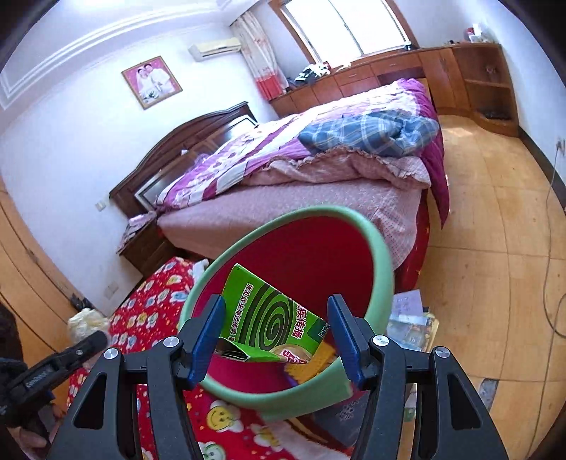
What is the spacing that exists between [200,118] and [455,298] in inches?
109.82

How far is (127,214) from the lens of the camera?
176.5 centimetres

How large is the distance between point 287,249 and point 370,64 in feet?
8.931

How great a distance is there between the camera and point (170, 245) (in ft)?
5.894

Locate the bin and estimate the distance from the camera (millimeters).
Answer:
(378, 247), 174 millimeters

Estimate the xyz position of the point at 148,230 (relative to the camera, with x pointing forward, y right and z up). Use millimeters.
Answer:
(1667, -1127, 102)

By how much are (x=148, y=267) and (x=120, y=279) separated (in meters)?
0.457

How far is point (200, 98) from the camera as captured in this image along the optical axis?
2.173 meters

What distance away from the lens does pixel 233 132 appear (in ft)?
8.167

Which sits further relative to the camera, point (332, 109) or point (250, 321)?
point (332, 109)

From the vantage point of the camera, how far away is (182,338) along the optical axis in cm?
7.4

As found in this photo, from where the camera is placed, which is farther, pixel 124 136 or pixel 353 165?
pixel 124 136

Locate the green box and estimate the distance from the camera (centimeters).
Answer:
(269, 318), 10.9 centimeters

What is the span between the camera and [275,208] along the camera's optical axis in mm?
672

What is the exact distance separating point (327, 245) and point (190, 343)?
0.790ft

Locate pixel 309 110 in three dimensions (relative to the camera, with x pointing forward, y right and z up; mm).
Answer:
(1864, 306, 1288)

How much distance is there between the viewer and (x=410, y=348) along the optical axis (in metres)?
0.296

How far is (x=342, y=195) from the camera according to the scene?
0.510 meters

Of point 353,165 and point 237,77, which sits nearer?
point 353,165
